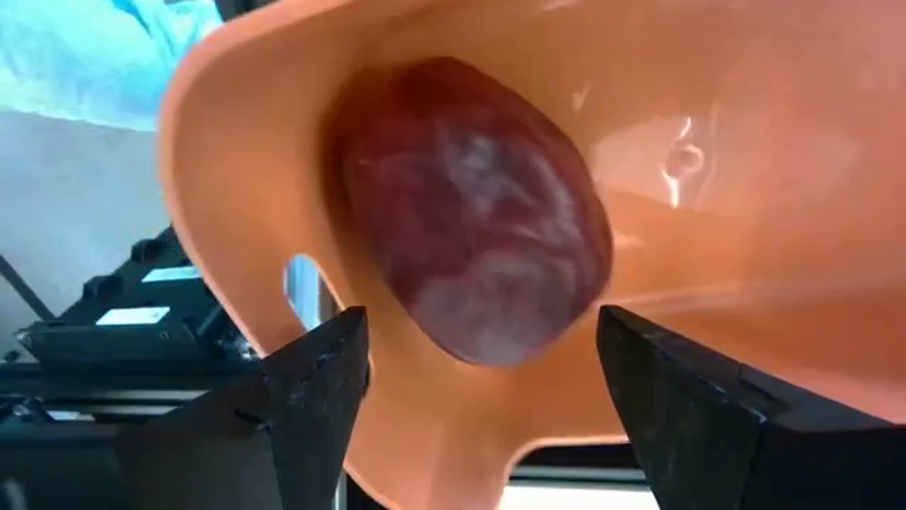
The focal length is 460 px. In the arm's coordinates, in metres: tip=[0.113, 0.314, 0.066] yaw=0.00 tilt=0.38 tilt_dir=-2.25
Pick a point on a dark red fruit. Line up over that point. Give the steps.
Dark red fruit: pixel (474, 227)
Spot straight below the gripper: (501, 278)
Error right in the picture ≈ -0.009 m
Error up in the picture ≈ 0.014 m
Picture right, in the arm's axes = (cos(yaw), sin(yaw)) = (cos(0.00), sin(0.00)) = (1.000, 0.000)
Picture up, in the arm's axes = (-sin(yaw), cos(yaw)) = (0.000, 1.000)
Move = error right · picture right + error up · picture up = -0.009 · (1.000, 0.000) + 0.014 · (0.000, 1.000) = (-0.009, 0.014) m
Goal = tip + move = (0.113, 0.314) + (-0.009, 0.014) = (0.104, 0.328) m
Length of the move = √((-0.009)² + 0.014²) = 0.017 m
Lined up before moving (within 0.02 m)? 0.017 < 0.02, so yes
